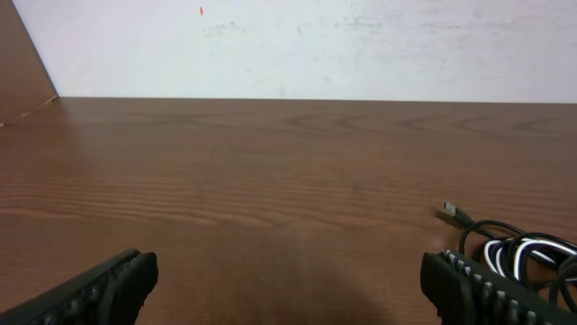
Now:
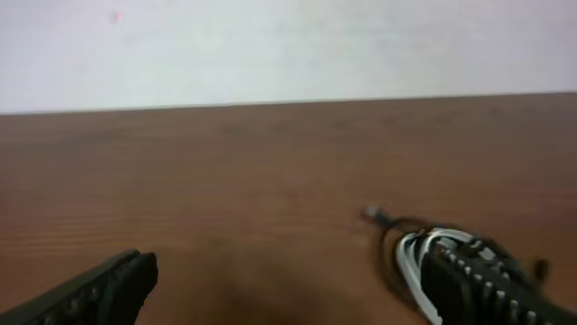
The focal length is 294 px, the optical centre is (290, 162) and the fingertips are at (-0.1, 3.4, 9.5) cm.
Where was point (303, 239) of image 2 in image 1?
[369, 230]
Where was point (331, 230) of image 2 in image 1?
[401, 225]
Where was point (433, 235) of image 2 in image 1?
[525, 243]
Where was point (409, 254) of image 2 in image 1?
[496, 260]
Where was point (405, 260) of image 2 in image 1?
[490, 266]
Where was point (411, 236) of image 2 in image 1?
[497, 241]
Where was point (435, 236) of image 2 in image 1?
[529, 246]
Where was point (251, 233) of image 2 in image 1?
[312, 220]
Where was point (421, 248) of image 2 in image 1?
[513, 253]
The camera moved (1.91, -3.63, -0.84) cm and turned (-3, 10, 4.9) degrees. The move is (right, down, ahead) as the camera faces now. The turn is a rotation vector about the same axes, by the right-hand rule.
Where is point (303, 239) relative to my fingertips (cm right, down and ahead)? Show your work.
Same point in image 1: (369, 230)
Lens distortion: small
Corrected for the turn = (369, 230) rotated by (3, -10, -4.9) degrees = (320, 208)
Parallax in y = 208 − 239 = -31 px
Pixels from centre = 208 − 162 = 46 px
Depth = (focal length × move down − pixels from centre × move ahead) / parallax = (294 × (-3.63) − 46 × (-0.84)) / (-31) = (-1067.22 − (-38.64)) / (-31) = -1028.58 / (-31) = 33.2 cm
Right of the camera = (x − centre x) × depth / focal length = (303 − 290) × 33.2 / 294 = 1.5 cm
Down from the camera = (y − centre y) × depth / focal length = (239 − 162) × 33.2 / 294 = 8.7 cm
Offset = (right, down, depth) − fingertips = (1.5, 8.7, 33.2) − (-0.1, 3.4, 9.5) = (1.6, 5.3, 23.7) cm
Would the fingertips close on that exact spot? no
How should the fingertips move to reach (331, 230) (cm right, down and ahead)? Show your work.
Same point in image 1: (401, 225)
Lens distortion: small
Corrected for the turn = (401, 225) rotated by (3, -10, -4.9) degrees = (349, 199)
Parallax in y = 199 − 230 = -31 px
Pixels from centre = 199 − 162 = 37 px
Depth = (focal length × move down − pixels from centre × move ahead) / parallax = (294 × (-3.63) − 37 × (-0.84)) / (-31) = (-1067.22 − (-31.08)) / (-31) = -1036.14 / (-31) = 33.4 cm
Right of the camera = (x − centre x) × depth / focal length = (331 − 290) × 33.4 / 294 = 4.7 cm
Down from the camera = (y − centre y) × depth / focal length = (230 − 162) × 33.4 / 294 = 7.7 cm
Offset = (right, down, depth) − fingertips = (4.7, 7.7, 33.4) − (-0.1, 3.4, 9.5) = (4.8, 4.3, 23.9) cm
Would the fingertips close on that exact spot? no
